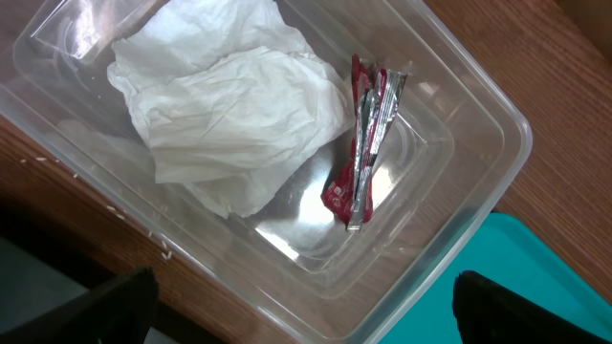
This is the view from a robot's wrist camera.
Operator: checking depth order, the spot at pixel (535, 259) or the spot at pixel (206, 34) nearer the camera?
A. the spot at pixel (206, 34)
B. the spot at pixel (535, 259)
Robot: A.
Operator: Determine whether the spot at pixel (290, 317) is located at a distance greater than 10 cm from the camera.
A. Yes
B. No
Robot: A.
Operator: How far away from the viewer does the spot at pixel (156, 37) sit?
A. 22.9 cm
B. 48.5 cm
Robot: A.
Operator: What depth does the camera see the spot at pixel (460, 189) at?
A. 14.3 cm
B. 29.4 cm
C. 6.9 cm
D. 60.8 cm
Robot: B.
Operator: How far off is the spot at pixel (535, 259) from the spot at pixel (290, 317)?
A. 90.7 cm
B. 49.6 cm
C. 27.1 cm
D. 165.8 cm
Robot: C.
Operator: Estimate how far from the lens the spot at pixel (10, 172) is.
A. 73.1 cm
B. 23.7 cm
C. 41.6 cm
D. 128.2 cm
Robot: B.
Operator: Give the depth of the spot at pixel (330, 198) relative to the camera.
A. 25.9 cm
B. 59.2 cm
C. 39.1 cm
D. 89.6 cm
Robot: A.
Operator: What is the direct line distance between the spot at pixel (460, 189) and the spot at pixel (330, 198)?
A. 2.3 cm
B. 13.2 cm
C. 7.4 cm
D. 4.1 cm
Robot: B.
